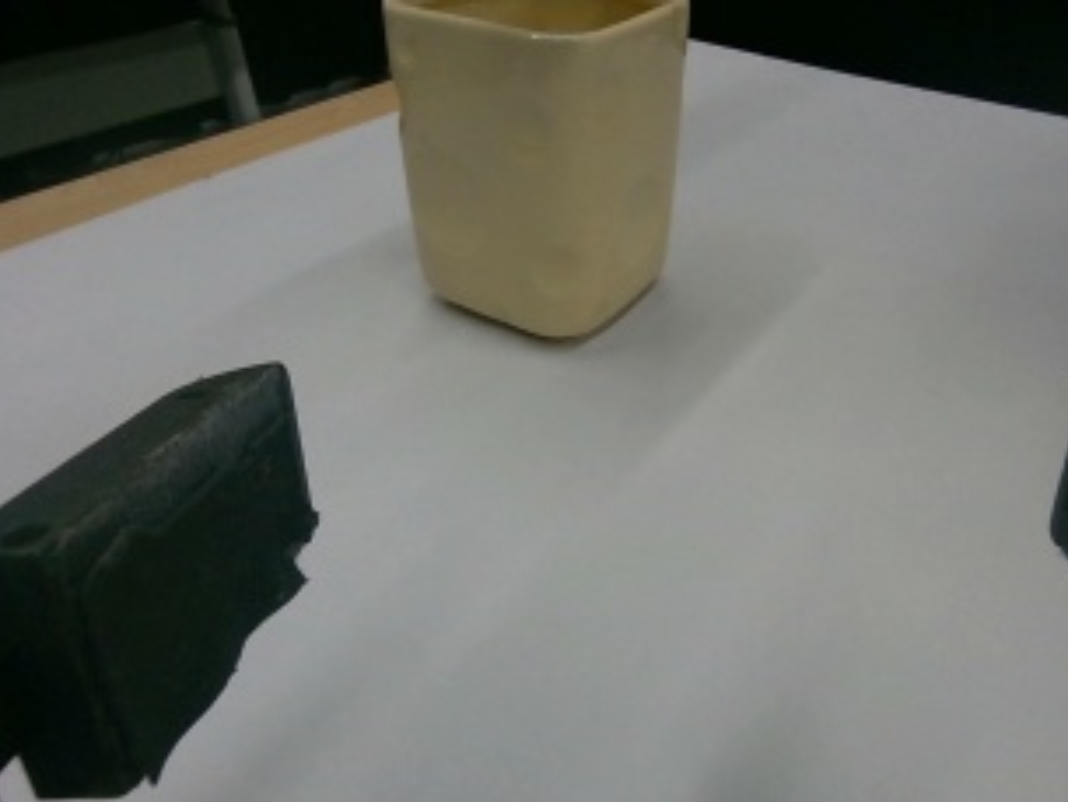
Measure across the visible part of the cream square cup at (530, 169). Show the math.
Physical size ≈ 9.6 cm
Opposite edges: (407, 169), (674, 169)
Apparent size = 674 - 407 = 267 px
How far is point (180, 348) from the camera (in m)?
0.278
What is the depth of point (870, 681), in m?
0.184
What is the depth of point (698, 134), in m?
0.472
